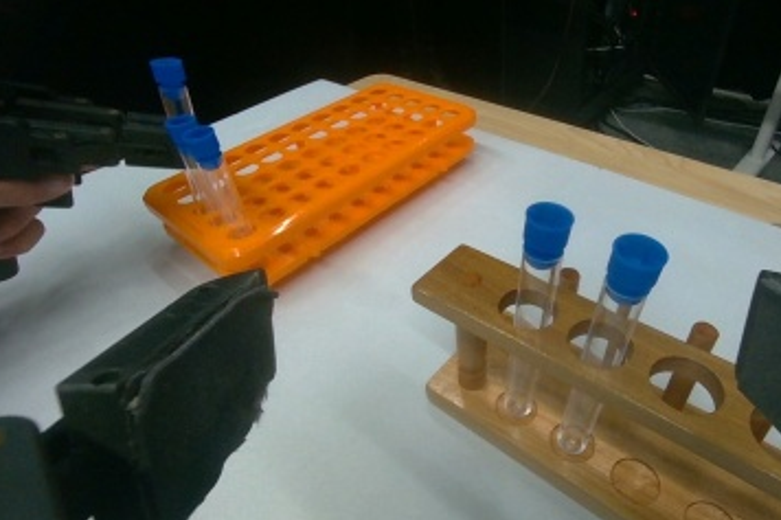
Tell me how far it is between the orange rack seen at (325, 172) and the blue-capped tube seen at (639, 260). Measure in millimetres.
256 millimetres
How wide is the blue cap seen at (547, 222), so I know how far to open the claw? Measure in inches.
0.5 inches
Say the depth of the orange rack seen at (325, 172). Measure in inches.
13.6 inches
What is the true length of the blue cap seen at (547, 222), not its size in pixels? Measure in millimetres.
23 millimetres
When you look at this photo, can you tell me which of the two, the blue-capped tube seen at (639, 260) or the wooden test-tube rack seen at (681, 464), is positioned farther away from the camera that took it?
the wooden test-tube rack
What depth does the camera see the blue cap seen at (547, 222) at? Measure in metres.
0.165 metres
